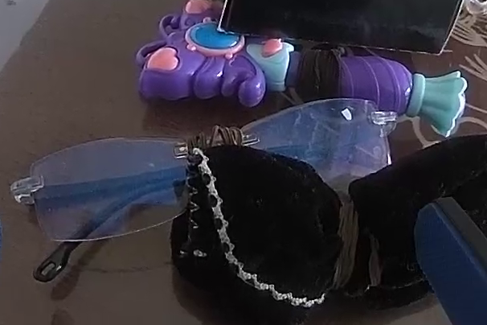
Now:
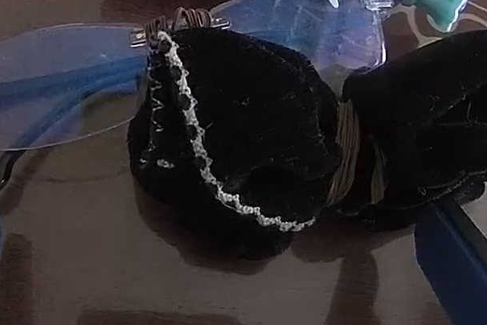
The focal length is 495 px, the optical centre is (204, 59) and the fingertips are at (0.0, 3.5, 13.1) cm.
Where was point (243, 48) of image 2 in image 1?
[258, 160]
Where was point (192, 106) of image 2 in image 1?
[218, 204]
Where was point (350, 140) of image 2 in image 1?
[350, 233]
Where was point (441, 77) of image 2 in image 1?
[428, 177]
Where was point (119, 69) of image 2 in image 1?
[165, 177]
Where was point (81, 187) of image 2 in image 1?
[127, 276]
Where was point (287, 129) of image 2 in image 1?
[292, 221]
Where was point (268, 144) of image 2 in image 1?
[277, 233]
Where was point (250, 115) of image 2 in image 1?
[263, 210]
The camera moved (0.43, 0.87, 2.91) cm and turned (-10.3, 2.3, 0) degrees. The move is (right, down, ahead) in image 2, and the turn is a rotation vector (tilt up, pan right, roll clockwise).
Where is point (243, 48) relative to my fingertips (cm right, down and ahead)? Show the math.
Match in image 1: (258, 160)
Lens distortion: too large to triangulate
Depth by eye ≈ 11.9 cm
Right of the camera = (x - centre x) * depth / focal length = (243 - 204) * 11.9 / 495 = 0.9 cm
Down from the camera = (y - centre y) * depth / focal length = (48 - 59) * 11.9 / 495 = -0.3 cm
From the fingertips = (right, down, depth) - fingertips = (0.9, -0.3, 11.9) - (0.0, 3.5, 13.1) = (0.9, -3.8, -1.2) cm
Is that point where the fingertips would close? no
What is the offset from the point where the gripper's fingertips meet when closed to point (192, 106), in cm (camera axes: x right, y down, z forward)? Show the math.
Match in image 1: (218, 204)
Lens distortion: too large to triangulate
Depth by eye ≈ 11.4 cm
Right of the camera = (x - centre x) * depth / focal length = (192 - 204) * 11.4 / 495 = -0.3 cm
Down from the camera = (y - centre y) * depth / focal length = (106 - 59) * 11.4 / 495 = 1.1 cm
From the fingertips = (right, down, depth) - fingertips = (-0.3, 1.1, 11.4) - (0.0, 3.5, 13.1) = (-0.3, -2.4, -1.7) cm
Is that point where the fingertips would close? no
